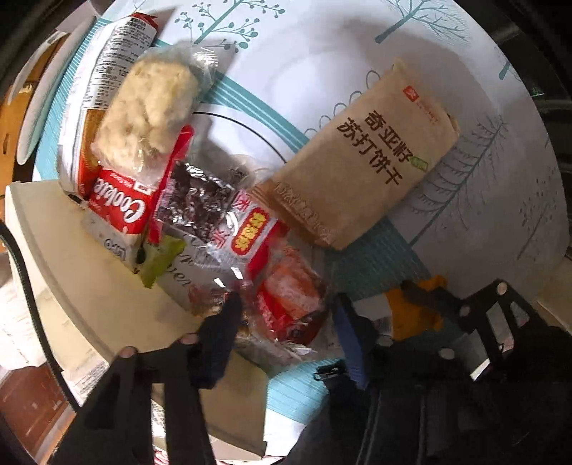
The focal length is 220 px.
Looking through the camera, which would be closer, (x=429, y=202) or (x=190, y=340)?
(x=190, y=340)

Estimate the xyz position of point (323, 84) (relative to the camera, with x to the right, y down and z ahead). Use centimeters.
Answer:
(2.3, -9.5, 10.6)

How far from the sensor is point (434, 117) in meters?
0.095

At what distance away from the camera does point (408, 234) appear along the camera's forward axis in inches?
5.21

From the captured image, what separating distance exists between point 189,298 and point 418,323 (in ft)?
0.553

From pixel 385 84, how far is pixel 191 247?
0.523 ft

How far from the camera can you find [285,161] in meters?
0.125

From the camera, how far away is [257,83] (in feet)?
0.358

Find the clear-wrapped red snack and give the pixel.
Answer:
[290, 304]

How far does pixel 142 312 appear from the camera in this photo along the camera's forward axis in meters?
0.136

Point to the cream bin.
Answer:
[89,286]

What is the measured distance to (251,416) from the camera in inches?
5.36

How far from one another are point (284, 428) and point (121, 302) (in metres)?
0.280

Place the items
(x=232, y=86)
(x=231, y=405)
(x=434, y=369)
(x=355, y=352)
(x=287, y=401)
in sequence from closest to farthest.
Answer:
(x=434, y=369), (x=355, y=352), (x=232, y=86), (x=231, y=405), (x=287, y=401)

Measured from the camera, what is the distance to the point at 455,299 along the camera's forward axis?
100 millimetres

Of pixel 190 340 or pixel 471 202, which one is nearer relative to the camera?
pixel 190 340

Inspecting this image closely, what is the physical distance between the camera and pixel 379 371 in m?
0.066

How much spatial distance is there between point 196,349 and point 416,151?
0.479ft

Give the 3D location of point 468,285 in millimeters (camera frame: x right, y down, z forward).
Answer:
(159, 37, 141)
